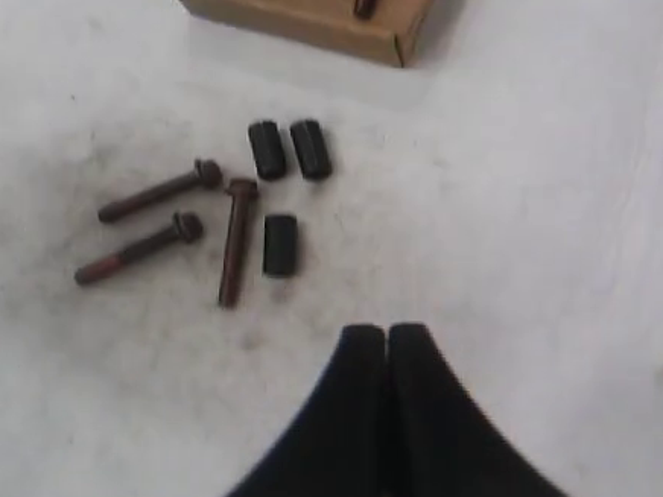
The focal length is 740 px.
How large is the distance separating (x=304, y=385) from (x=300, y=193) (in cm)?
10.7

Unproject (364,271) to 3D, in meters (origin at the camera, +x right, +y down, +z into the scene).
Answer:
(0.018, 0.012, 0.410)

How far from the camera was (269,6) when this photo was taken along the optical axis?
426 millimetres

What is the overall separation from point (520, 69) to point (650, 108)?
76 millimetres

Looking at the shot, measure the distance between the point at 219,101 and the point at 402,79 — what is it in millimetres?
113

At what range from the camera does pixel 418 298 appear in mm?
400

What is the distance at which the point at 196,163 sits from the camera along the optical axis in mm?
431

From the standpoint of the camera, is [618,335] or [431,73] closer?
[618,335]

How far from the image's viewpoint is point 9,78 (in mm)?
491

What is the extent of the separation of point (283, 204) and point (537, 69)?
0.17 m

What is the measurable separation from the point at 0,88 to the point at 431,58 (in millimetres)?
276

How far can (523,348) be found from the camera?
38.2cm

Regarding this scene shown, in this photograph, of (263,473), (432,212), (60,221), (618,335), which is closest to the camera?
(263,473)

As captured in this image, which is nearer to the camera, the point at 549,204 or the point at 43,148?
the point at 549,204

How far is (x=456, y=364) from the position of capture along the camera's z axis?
1.268 feet

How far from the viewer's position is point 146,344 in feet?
1.39

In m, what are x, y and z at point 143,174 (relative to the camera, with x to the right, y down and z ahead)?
(-0.112, -0.045, 0.453)

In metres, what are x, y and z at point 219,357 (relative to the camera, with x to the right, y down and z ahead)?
(-0.059, 0.058, 0.412)

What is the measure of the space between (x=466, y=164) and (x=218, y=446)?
0.20 m

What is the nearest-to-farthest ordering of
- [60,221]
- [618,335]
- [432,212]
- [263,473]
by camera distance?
[263,473]
[618,335]
[432,212]
[60,221]

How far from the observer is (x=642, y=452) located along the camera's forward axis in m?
0.36

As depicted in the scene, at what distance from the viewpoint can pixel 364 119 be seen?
437mm

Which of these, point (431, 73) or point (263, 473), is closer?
point (263, 473)
